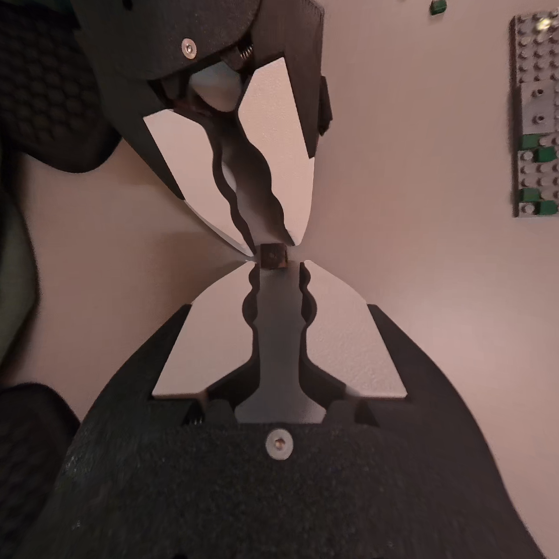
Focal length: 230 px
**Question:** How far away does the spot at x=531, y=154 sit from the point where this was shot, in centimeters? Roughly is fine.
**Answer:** 14 cm.

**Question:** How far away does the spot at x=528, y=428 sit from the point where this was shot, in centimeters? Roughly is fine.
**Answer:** 14 cm.

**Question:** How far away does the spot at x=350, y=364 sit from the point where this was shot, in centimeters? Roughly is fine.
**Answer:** 7 cm.

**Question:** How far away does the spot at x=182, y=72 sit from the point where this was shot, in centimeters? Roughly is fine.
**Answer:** 10 cm.

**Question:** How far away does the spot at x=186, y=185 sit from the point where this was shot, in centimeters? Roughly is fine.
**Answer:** 13 cm.

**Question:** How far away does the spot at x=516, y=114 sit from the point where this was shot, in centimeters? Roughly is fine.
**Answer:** 14 cm.

